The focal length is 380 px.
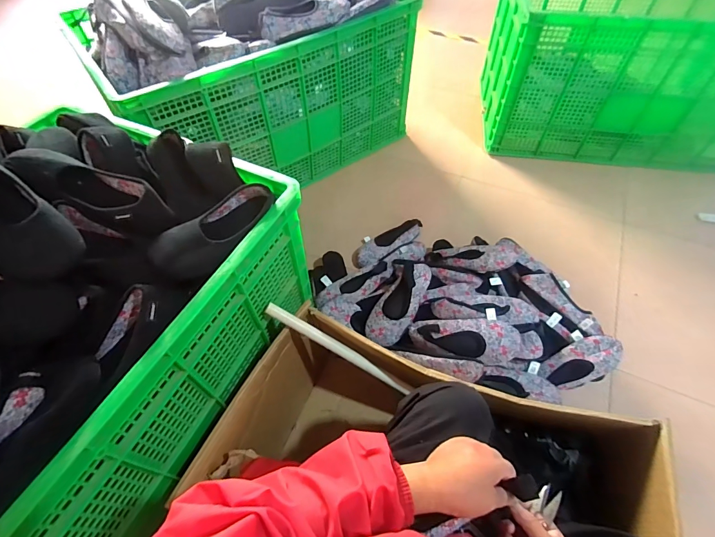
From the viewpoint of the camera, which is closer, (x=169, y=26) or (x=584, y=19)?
(x=169, y=26)

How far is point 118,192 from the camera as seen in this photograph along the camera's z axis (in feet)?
2.18

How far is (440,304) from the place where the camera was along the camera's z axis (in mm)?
972

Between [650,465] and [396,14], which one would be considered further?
[396,14]

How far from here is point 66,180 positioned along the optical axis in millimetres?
604

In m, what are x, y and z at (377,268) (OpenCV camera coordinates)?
(0.059, 0.000, 1.107)

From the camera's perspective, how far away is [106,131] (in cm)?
68.9

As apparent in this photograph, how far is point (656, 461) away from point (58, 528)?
36.78 inches

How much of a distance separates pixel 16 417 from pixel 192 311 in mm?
241

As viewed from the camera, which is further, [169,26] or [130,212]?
[169,26]

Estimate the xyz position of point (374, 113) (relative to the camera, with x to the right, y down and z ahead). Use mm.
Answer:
(65, -594, 1444)

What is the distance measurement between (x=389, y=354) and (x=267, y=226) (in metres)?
0.35

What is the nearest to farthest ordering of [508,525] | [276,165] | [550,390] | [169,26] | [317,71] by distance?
[508,525]
[550,390]
[169,26]
[317,71]
[276,165]

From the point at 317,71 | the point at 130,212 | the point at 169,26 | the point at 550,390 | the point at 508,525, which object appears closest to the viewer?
the point at 508,525

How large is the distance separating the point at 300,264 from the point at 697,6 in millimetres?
2267

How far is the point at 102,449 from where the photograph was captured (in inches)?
19.08

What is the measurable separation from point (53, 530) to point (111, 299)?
0.30 meters

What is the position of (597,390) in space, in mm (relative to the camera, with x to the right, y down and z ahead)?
(649, 328, 1014)

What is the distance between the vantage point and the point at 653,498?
64.4 cm

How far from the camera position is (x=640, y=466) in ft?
2.34

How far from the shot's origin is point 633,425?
69.8 centimetres

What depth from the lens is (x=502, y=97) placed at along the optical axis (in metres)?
1.44

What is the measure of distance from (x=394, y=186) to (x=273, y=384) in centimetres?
96.4
